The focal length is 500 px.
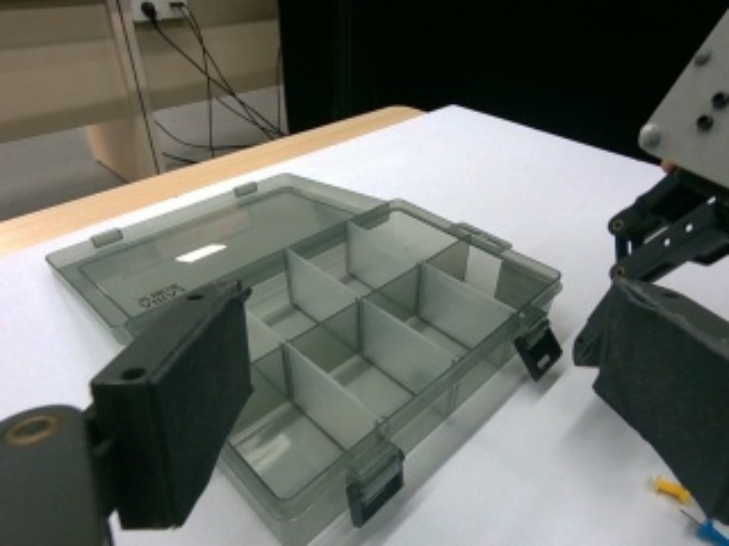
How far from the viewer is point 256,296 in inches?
12.07

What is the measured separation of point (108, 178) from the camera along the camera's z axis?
6.353ft

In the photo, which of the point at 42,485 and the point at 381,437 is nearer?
the point at 42,485

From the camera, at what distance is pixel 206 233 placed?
0.387 metres

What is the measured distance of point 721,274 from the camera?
358mm

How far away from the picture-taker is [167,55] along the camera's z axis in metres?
1.519

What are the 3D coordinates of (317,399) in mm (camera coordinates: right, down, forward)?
(-21, 58, 229)

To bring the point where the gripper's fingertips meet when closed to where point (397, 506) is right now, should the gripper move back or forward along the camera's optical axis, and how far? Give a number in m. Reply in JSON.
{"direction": "forward", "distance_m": 0.098}

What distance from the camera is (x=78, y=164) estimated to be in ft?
6.670

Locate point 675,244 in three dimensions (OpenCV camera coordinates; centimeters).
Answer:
(12.9, -1.2, 19.8)

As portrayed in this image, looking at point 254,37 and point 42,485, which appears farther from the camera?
point 254,37

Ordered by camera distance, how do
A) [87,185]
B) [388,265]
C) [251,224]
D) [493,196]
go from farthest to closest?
[87,185], [493,196], [251,224], [388,265]

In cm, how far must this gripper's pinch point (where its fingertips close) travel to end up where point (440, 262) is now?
18.7

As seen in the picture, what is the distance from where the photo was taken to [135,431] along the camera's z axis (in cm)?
6.7

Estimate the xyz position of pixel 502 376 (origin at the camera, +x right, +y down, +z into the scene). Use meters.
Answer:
(0.077, 0.058, 0.272)

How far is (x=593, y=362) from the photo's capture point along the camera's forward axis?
23.2 centimetres

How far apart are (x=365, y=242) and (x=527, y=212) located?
7.24 inches

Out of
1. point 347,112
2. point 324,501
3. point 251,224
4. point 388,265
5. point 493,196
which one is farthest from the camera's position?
point 347,112

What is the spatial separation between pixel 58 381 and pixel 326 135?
1.407ft

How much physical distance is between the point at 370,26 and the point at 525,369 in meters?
1.308

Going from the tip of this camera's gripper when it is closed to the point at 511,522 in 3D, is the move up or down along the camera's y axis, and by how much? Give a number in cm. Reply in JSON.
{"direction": "down", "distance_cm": 9.8}

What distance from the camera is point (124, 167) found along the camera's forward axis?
1.845 meters

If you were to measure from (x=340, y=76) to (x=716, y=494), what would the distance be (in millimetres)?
1492

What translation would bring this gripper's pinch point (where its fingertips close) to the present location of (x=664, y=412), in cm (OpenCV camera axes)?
(3.5, 1.6, -3.4)

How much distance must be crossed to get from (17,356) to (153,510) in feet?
0.864

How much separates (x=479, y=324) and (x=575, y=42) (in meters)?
0.908

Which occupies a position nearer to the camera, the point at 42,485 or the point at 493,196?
the point at 42,485
